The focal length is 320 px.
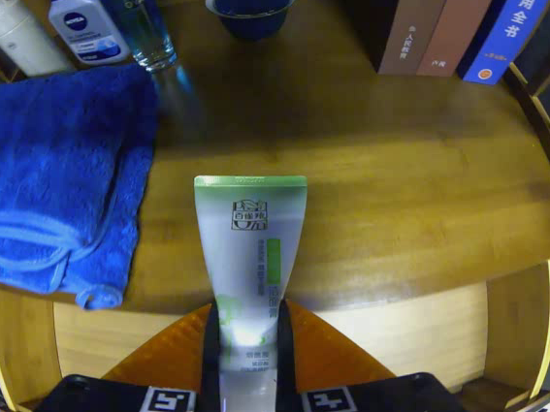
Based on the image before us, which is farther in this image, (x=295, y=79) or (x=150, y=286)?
(x=295, y=79)

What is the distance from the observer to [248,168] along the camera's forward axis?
0.209m

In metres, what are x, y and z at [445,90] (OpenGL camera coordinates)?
(0.147, 0.108, -0.224)

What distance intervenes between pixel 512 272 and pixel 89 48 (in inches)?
16.10

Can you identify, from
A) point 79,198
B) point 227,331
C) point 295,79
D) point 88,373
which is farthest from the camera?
point 88,373

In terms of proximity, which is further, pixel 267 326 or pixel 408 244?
pixel 408 244

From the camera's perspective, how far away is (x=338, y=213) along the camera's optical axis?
0.196 metres

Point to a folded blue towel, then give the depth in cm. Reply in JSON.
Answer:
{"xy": [41, 179], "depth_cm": 14.2}

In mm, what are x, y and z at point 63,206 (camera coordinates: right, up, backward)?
(-109, -2, -138)

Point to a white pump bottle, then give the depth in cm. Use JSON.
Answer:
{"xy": [14, 29], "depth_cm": 14.9}

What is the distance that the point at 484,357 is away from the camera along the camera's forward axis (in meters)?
0.249

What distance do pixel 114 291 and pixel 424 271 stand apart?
0.188m

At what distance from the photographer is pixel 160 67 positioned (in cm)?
24.0

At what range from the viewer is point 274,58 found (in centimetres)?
24.2

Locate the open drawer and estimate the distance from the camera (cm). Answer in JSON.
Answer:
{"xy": [401, 339], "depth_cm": 26.4}

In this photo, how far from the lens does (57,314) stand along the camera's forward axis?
0.909 ft

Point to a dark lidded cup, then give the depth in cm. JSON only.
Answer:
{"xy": [250, 5], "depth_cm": 20.3}

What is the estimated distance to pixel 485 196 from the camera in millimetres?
193

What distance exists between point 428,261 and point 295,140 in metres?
0.129

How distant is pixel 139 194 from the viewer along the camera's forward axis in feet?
0.638

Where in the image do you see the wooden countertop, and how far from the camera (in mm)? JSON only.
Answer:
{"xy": [401, 189], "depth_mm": 199}

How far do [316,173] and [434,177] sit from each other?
0.273 ft
